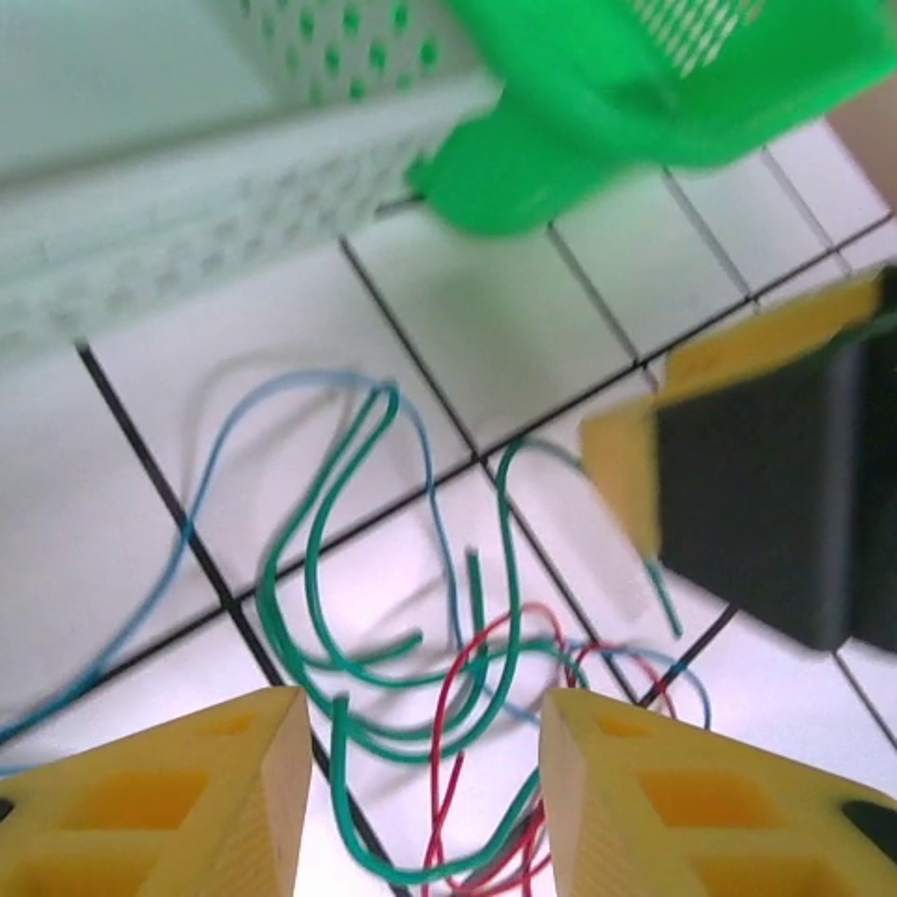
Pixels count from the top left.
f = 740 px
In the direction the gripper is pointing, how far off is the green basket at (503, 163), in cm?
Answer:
19 centimeters
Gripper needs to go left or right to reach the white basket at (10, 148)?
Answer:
left
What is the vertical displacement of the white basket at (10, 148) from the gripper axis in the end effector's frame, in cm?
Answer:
6 centimeters up
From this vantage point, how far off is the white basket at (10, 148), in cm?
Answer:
22 centimeters
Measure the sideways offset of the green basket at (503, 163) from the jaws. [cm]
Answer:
3 centimeters right
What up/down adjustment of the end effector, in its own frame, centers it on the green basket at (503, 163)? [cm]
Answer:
5 centimeters up
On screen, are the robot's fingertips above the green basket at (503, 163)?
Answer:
no
